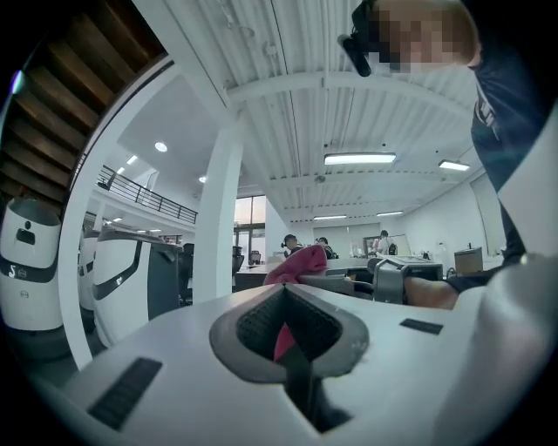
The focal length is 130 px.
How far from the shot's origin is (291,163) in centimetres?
243.2

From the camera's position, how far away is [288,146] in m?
2.01

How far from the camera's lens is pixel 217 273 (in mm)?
869

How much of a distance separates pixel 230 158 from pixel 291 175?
1853mm

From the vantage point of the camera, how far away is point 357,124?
59.18 inches

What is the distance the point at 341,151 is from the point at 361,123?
621 mm

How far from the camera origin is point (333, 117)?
1.45m

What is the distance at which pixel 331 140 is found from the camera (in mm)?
1851

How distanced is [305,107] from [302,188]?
2.09m

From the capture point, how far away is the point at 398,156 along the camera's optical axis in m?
1.98

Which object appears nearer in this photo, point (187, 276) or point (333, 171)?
point (187, 276)

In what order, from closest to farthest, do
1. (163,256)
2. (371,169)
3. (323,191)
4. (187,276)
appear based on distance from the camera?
1. (163,256)
2. (187,276)
3. (371,169)
4. (323,191)

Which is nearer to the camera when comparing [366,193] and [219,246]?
[219,246]

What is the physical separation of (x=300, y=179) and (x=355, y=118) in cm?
161.8

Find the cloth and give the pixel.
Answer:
[301,263]

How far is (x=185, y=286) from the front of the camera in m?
1.57

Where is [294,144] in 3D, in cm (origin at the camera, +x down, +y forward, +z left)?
(-122.8, 195.8, -19.4)

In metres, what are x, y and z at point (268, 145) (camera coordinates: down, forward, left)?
(-1.219, 1.969, 0.215)
